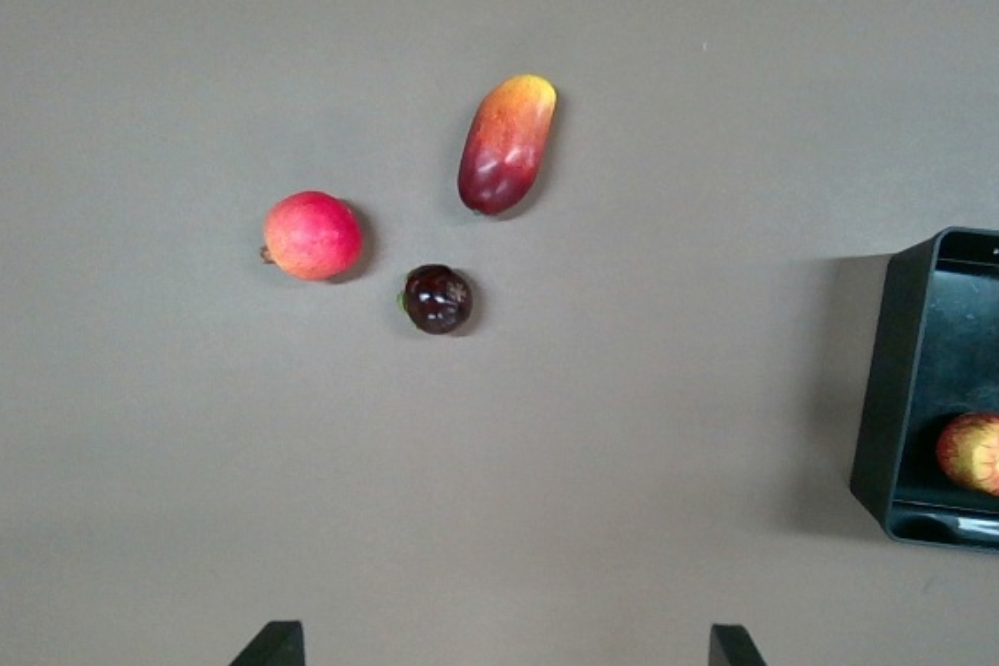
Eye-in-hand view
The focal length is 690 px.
(1) Teleop here, how wide is the small dark round fruit at column 434, row 296 so I can set the jaws (centimetres)? Format: JSON
Solution: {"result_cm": 6.2}
